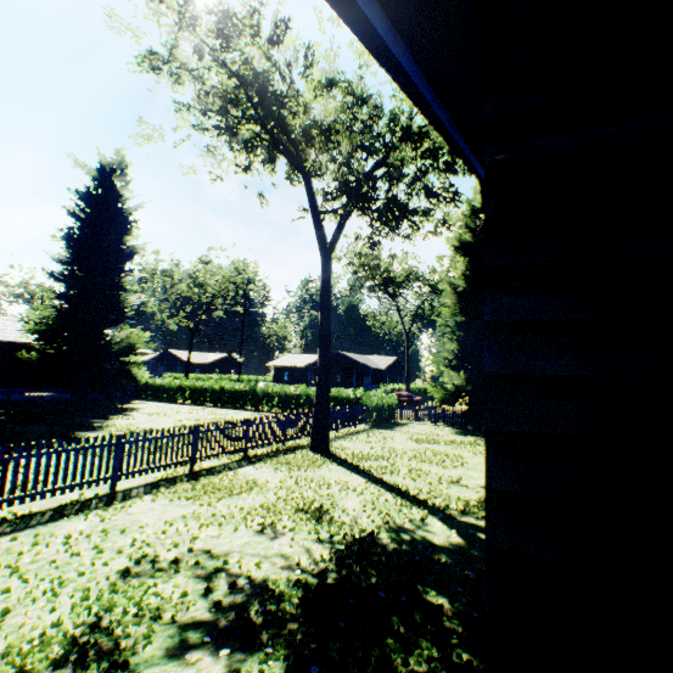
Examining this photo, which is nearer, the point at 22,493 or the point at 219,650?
the point at 219,650

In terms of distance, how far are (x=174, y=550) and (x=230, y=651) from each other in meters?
2.90

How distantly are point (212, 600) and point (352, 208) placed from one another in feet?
48.1

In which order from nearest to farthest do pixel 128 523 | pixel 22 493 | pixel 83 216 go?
pixel 128 523 → pixel 22 493 → pixel 83 216

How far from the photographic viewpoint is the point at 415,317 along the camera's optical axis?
4587cm

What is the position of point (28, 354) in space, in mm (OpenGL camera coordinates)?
(-21712, -1277, -28892)

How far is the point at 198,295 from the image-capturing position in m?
58.3

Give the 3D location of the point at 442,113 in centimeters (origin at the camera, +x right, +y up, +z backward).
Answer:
(84, 175, -297)

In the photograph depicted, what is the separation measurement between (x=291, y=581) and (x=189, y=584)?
57.2 inches

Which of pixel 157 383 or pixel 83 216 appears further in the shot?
pixel 157 383

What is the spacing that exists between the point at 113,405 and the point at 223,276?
32.2 m

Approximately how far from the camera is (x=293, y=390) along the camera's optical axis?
31128 millimetres

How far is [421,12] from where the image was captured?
5.81 ft

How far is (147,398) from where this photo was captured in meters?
39.0

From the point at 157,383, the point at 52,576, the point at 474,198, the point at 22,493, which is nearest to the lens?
the point at 52,576

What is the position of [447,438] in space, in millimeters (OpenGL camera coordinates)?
(6013, -5501, -20832)

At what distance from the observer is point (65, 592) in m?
5.61

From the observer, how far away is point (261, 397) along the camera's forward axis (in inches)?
1296

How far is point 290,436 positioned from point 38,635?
41.4ft

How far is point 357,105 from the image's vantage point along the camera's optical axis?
15.4 metres

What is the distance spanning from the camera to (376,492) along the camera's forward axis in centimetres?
1064

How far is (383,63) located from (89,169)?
37.2m

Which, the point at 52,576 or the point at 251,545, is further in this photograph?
the point at 251,545
